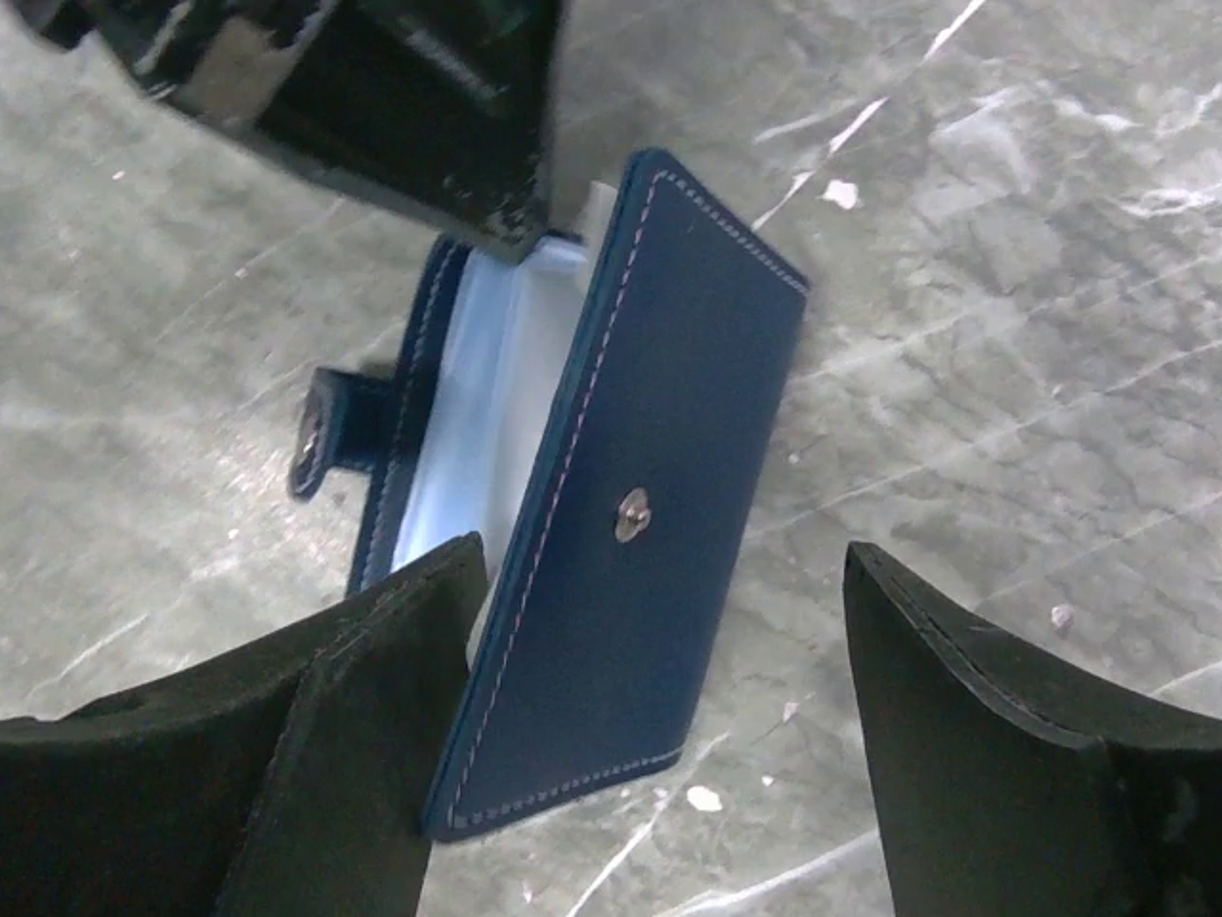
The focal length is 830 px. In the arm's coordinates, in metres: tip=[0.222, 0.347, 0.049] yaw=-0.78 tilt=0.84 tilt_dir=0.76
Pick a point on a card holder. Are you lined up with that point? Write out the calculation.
Card holder: pixel (562, 430)
Where the gripper would land if it went straight down: (660, 558)
Error right in the picture ~ -0.014 m
Error up in the picture ~ 0.023 m
Picture right, in the arm's axes = (cos(yaw), sin(yaw)) = (cos(-0.78), sin(-0.78)) = (0.711, -0.703)
Picture up, in the arm's axes = (-sin(yaw), cos(yaw)) = (0.703, 0.711)
Move = error right * picture right + error up * picture up = -0.014 * (0.711, -0.703) + 0.023 * (0.703, 0.711) = (0.006, 0.026) m
New position = tip + move = (0.222, 0.347) + (0.006, 0.026) = (0.228, 0.373) m
Length of the move = sqrt(0.006**2 + 0.026**2) = 0.027 m
Lined up (within 0.02 m)? 0.027 >= 0.02, so no
